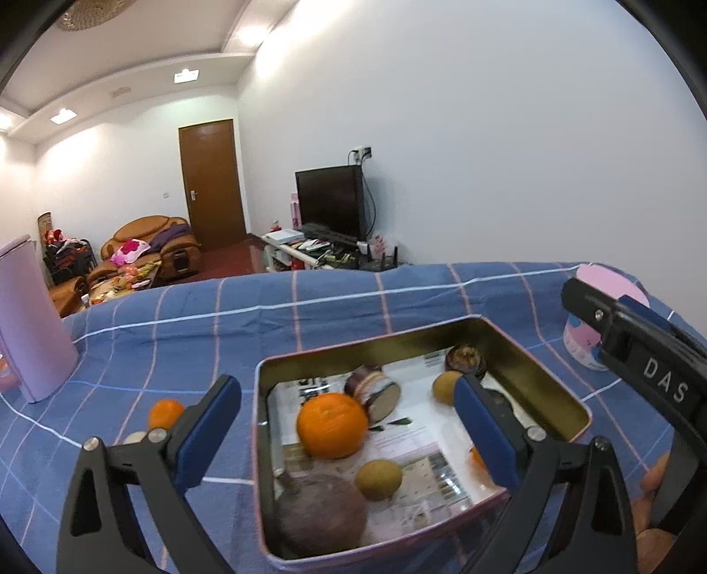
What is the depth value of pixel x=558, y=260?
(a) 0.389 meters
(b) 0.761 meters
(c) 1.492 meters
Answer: b
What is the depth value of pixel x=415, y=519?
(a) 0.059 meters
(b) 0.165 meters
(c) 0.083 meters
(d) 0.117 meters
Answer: d
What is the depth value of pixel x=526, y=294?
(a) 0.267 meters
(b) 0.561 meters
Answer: a
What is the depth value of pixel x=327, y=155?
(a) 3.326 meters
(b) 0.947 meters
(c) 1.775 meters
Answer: c
